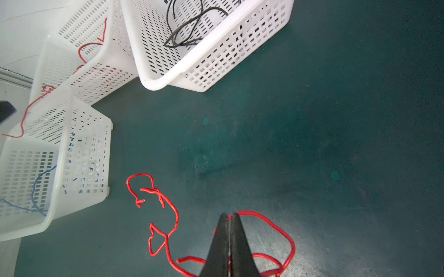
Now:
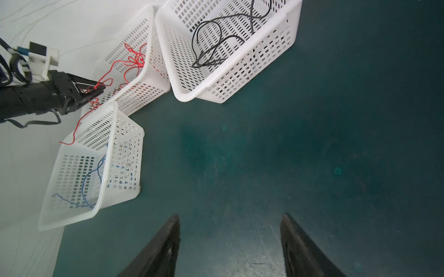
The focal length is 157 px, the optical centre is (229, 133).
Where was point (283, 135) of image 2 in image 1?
[273, 132]
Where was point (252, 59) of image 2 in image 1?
[238, 38]
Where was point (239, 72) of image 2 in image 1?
[223, 55]
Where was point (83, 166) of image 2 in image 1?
[39, 163]
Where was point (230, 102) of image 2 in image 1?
[213, 91]
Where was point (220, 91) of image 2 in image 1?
[201, 78]
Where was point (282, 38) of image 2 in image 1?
[276, 14]
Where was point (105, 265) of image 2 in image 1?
out of view
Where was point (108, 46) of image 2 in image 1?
[61, 16]
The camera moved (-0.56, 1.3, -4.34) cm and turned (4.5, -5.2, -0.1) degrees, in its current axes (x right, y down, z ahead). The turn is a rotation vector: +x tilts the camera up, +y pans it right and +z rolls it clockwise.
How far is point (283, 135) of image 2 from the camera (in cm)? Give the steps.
Same point in image 1: (273, 132)
Lens distortion: small
With the camera's turn undone = (273, 132) rotated by (-4.5, 5.2, 0.1) degrees = (289, 145)
Disparity in y = 145 - 135 = 10 px
Pixels from centre = 145 - 133 = 12 px
Depth = (focal length * move down - pixels from centre * move ahead) / disparity = (157 * 1.3 - 12 * (-4.34)) / 10 = (204.1 - (-52.08)) / 10 = 256.18 / 10 = 25.6 cm
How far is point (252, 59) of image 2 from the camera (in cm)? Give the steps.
Same point in image 1: (238, 38)
Lens distortion: small, but non-square pixels can throw off triangulation
Depth by eye ~ 26.7 cm
